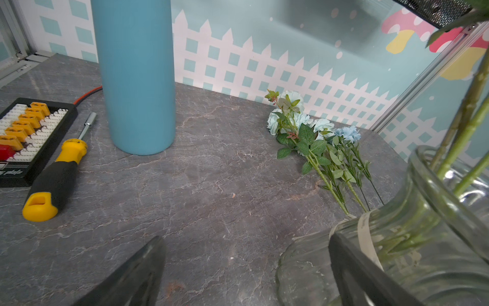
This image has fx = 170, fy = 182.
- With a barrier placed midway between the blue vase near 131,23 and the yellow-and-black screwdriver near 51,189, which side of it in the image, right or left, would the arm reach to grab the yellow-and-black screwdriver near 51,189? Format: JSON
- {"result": "left"}
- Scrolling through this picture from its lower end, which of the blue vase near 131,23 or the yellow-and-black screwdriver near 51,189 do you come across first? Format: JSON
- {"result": "the yellow-and-black screwdriver"}
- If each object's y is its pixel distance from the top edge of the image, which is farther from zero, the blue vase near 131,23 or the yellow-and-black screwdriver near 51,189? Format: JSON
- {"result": "the yellow-and-black screwdriver"}
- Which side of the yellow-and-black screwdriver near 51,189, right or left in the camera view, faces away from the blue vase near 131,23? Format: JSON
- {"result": "left"}
